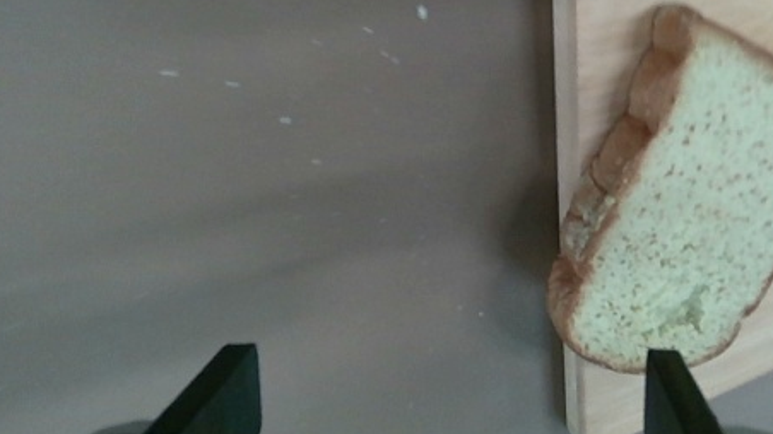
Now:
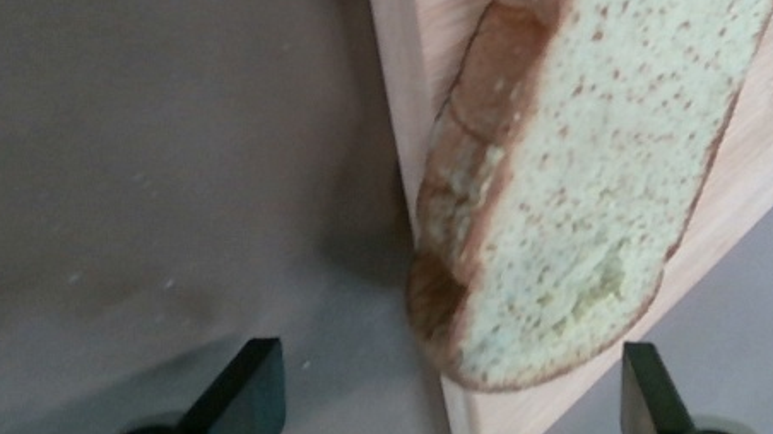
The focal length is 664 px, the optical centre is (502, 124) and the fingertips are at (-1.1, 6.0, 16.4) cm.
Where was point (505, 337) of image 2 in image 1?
[604, 324]
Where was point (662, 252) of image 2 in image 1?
[739, 307]
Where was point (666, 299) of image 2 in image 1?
[758, 360]
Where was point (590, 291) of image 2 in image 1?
[677, 319]
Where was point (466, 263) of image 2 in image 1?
[582, 263]
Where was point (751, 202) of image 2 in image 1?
out of view
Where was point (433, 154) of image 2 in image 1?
[576, 196]
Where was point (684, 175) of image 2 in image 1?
[761, 252]
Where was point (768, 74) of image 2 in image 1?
out of view
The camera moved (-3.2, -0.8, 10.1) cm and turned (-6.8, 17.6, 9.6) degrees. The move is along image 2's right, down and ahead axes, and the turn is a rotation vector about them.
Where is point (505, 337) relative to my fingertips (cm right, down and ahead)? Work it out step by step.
In image 1: (604, 324)
Lens distortion: small
Corrected for the turn = (604, 324) rotated by (6.8, -17.6, -9.6) degrees = (424, 237)
Disparity in y = 237 - 337 = -100 px
Pixels from centre = 237 - 124 = 113 px
Depth = (focal length * move down - pixels from centre * move ahead) / disparity = (664 * (-0.8) - 113 * 10.1) / (-100) = (-531.2 - 1141.3) / (-100) = -1672.5 / (-100) = 16.7 cm
Right of the camera = (x - centre x) * depth / focal length = (505 - 502) * 16.7 / 664 = 0.1 cm
Down from the camera = (y - centre y) * depth / focal length = (337 - 124) * 16.7 / 664 = 5.4 cm
Offset = (right, down, depth) - fingertips = (0.1, 5.4, 16.7) - (-1.1, 6.0, 16.4) = (1.2, -0.6, 0.3) cm
Would the fingertips close on that exact spot? yes
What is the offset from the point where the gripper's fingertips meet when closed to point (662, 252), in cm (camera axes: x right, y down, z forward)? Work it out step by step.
In image 1: (739, 307)
Lens distortion: small
Corrected for the turn = (739, 307) rotated by (6.8, -17.6, -9.6) degrees = (542, 194)
Disparity in x = 542 - 662 = -120 px
Pixels from centre = 542 - 502 = 40 px
Depth = (focal length * move right - pixels from centre * move ahead) / disparity = (664 * (-3.2) - 40 * 10.1) / (-120) = (-2124.8 - 404) / (-120) = -2528.8 / (-120) = 21.1 cm
Right of the camera = (x - centre x) * depth / focal length = (662 - 502) * 21.1 / 664 = 5.1 cm
Down from the camera = (y - centre y) * depth / focal length = (252 - 124) * 21.1 / 664 = 4.1 cm
Offset = (right, down, depth) - fingertips = (5.1, 4.1, 21.1) - (-1.1, 6.0, 16.4) = (6.2, -1.9, 4.7) cm
Would the fingertips close on that exact spot? no
